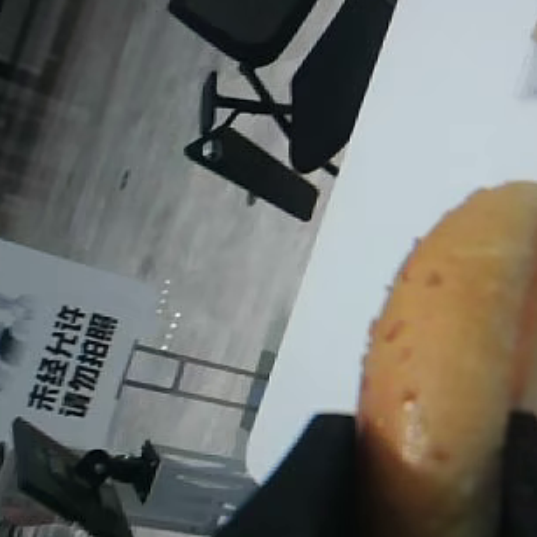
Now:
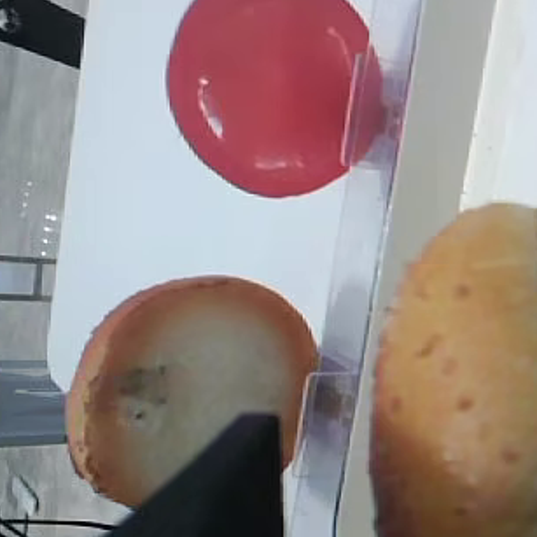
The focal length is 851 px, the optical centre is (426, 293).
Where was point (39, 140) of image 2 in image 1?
[196, 247]
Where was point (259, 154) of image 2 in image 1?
hidden
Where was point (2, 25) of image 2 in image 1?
[207, 154]
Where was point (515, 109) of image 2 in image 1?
out of view
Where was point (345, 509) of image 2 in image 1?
out of view
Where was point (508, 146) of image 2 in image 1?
out of view
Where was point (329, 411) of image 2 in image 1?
out of view
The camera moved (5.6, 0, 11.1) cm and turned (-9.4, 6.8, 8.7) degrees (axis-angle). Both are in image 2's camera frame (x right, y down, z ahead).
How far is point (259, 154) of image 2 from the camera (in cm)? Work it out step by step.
In image 1: hidden, so can't triangulate
Depth by eye: about 30.1 cm
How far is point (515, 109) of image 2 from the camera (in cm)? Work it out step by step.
In image 1: out of view, so can't triangulate
Depth by eye: about 27.4 cm
